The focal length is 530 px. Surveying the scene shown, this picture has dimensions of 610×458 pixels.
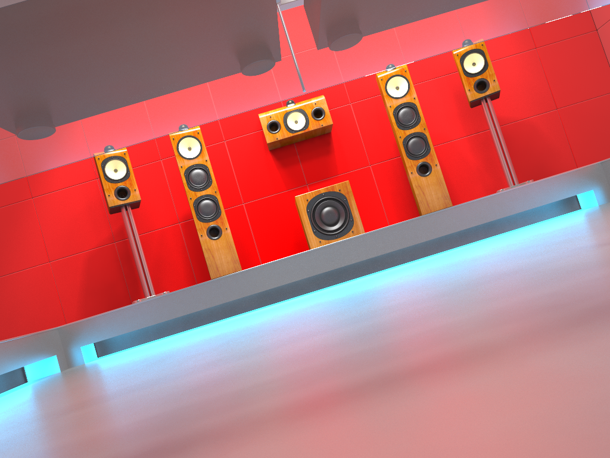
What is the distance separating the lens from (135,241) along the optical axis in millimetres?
3505

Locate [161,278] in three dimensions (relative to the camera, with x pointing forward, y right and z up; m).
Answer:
(3.92, -1.07, -0.37)

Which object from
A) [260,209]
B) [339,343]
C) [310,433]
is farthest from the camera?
[260,209]

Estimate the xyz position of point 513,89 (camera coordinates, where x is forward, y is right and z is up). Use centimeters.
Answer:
(405, 160, 107)

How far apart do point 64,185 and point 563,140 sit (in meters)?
3.79

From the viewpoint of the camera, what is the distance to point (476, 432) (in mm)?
424

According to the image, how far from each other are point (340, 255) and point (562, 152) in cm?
209

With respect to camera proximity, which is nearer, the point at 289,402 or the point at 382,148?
the point at 289,402

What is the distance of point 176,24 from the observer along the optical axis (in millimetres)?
606

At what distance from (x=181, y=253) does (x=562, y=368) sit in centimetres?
362

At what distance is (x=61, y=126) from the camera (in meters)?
0.80

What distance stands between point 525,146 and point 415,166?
1.11 m

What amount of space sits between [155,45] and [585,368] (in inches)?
23.0

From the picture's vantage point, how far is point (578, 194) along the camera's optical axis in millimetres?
3371

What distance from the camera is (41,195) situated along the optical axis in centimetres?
396

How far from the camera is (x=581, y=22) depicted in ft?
13.4

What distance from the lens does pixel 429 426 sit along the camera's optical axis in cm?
47

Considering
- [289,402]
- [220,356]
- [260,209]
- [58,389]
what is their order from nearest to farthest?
[289,402] → [220,356] → [58,389] → [260,209]

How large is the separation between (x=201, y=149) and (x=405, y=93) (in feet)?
4.58

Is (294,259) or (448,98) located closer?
(294,259)

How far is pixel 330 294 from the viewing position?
259cm

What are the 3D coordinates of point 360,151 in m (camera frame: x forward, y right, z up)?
(4.00, 0.42, 0.58)

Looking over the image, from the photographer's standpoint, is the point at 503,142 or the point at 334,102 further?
the point at 334,102
